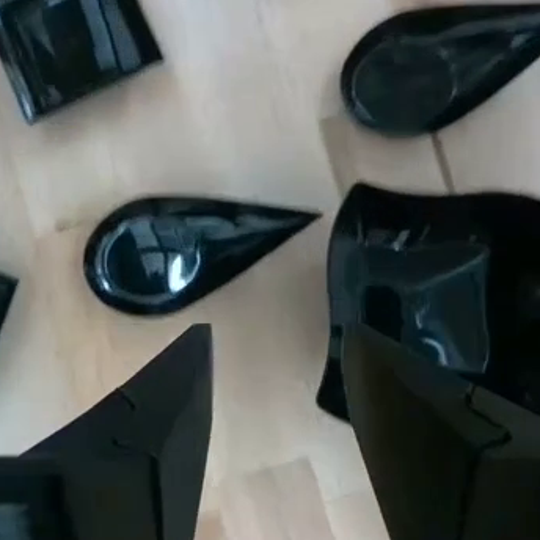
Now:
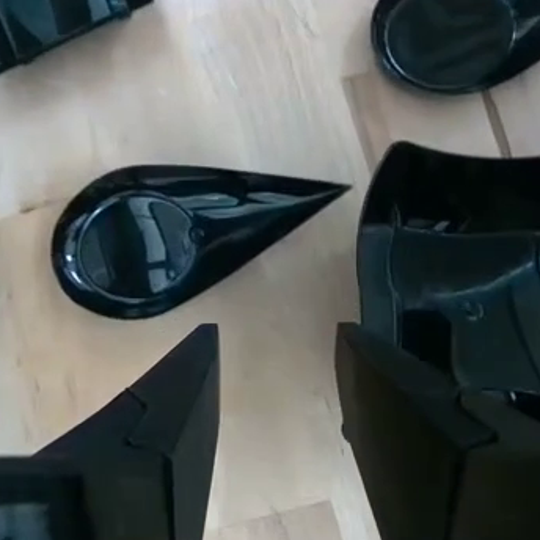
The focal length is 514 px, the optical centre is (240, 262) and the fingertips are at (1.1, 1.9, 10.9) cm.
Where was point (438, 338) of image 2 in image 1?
[392, 329]
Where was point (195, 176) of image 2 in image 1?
[199, 205]
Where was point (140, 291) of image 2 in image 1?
[157, 294]
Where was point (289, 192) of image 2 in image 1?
[273, 218]
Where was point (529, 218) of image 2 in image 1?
[463, 237]
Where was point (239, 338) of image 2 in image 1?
[236, 331]
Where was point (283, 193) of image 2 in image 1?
[268, 220]
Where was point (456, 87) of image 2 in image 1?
[409, 129]
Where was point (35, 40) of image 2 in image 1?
[64, 90]
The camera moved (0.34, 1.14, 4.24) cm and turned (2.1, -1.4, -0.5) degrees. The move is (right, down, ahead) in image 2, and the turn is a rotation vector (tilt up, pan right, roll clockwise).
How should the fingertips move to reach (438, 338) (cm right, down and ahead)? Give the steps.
Same point in image 1: (392, 329)
Lens distortion: small
With the camera's turn undone = (392, 329) rotated by (-2.1, 1.4, 0.5) degrees = (406, 350)
Parallax in x = 406 − 438 = -32 px
Pixels from centre = 406 − 240 = 166 px
Depth = (focal length × move right − pixels from centre × move ahead) ÷ parallax = (514 × 0.34 − 166 × 4.24) ÷ (-32) = (174.76 − 703.84) ÷ (-32) = -529.08 ÷ (-32) = 16.5 cm
Right of the camera = (x − centre x) × depth ÷ focal length = (438 − 240) × 16.5 ÷ 514 = 6.4 cm
Down from the camera = (y − centre y) × depth ÷ focal length = (338 − 262) × 16.5 ÷ 514 = 2.4 cm
Offset = (right, down, depth) − fingertips = (6.4, 2.4, 16.5) − (1.1, 1.9, 10.9) = (5.3, 0.5, 5.6) cm
Between the fingers? no
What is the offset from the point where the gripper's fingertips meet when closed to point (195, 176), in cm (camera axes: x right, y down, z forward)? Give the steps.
Same point in image 1: (199, 205)
Lens distortion: small
With the camera's turn undone = (199, 205) rotated by (-2.1, 1.4, 0.5) degrees = (212, 224)
Parallax in y = 224 − 176 = 48 px
Pixels from centre = 224 − 262 = -38 px
Depth = (focal length × move down − pixels from centre × move ahead) ÷ parallax = (514 × 1.14 − (-38) × 4.24) ÷ 48 = (585.96 − (-161.12)) ÷ 48 = 747.08 ÷ 48 = 15.6 cm
Right of the camera = (x − centre x) × depth ÷ focal length = (195 − 240) × 15.6 ÷ 514 = -1.4 cm
Down from the camera = (y − centre y) × depth ÷ focal length = (176 − 262) × 15.6 ÷ 514 = -2.6 cm
Offset = (right, down, depth) − fingertips = (-1.4, -2.6, 15.6) − (1.1, 1.9, 10.9) = (-2.5, -4.5, 4.7) cm
Between the fingers? no
